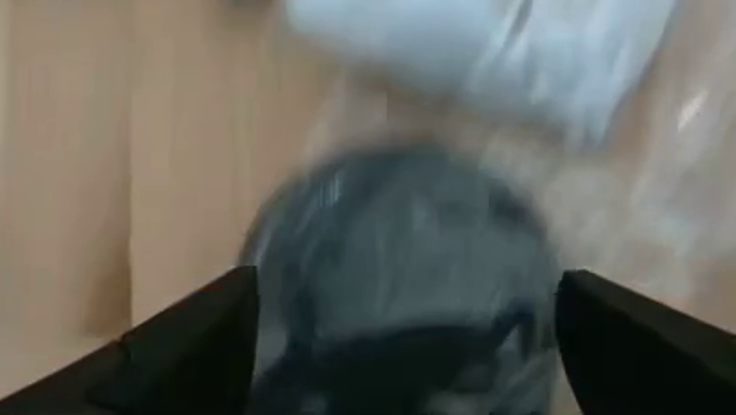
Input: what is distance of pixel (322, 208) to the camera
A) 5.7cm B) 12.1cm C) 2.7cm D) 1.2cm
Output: B)
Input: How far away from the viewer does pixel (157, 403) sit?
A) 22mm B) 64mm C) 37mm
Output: B)
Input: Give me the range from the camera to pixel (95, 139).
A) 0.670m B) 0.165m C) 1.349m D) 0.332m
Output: B)
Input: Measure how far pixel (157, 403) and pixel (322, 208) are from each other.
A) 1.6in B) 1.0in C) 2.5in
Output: C)
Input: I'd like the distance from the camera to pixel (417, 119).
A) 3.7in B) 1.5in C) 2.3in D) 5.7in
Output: D)
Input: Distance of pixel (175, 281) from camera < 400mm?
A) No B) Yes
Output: B)
